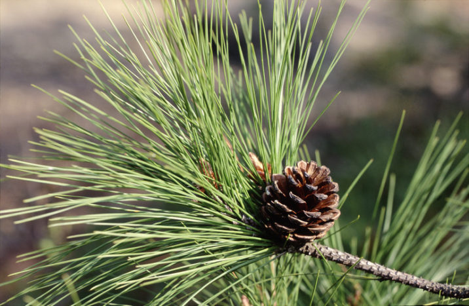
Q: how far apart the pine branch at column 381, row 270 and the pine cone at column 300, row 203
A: 77 mm or so.
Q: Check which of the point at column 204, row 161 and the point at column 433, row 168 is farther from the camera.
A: The point at column 433, row 168 is further away.
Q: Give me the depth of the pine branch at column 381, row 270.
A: Close to 319 mm.
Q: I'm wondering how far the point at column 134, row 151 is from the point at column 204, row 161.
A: Somewhere around 51 mm.
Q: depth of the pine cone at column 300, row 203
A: 315 mm.
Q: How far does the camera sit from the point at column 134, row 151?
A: Roughly 313 mm.
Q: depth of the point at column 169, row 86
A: Depth: 325 mm.
